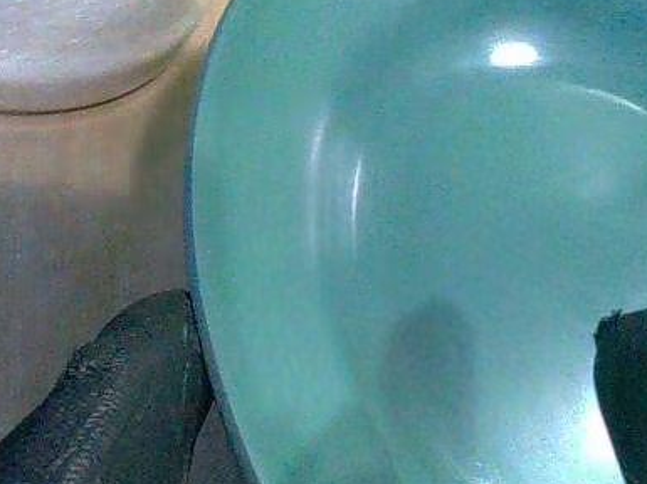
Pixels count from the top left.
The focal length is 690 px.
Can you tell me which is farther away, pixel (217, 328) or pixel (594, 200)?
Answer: pixel (594, 200)
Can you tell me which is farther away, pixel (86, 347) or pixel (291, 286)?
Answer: pixel (291, 286)
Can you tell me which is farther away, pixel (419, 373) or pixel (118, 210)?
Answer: pixel (118, 210)
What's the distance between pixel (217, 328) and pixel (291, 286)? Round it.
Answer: roughly 2 centimeters
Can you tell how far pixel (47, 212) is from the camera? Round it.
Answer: roughly 15 centimeters
